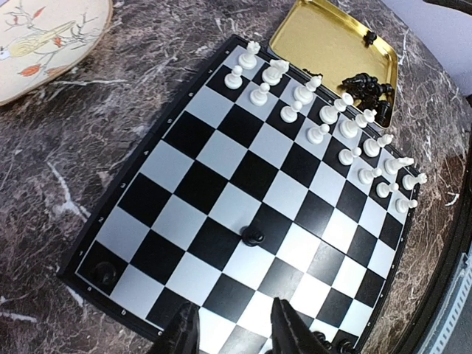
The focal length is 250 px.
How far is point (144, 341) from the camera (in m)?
0.172
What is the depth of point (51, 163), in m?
0.189
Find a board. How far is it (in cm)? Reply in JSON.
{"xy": [220, 166], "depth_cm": 20.2}
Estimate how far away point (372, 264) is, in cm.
21.1
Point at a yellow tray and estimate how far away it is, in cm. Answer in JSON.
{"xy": [318, 37], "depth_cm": 28.6}
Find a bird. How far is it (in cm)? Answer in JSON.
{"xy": [32, 40], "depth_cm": 19.7}
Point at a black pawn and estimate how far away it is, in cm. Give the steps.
Pixel: (253, 237)
Endpoints: (244, 228), (259, 243)
Size in pixels = √((259 − 244)² + (243 − 228)²) = 21 px
Actual size ≈ 1.6 cm
Distance = focal length × actual size / size in pixels = 250 × 1.6 / 21 = 19.0 cm
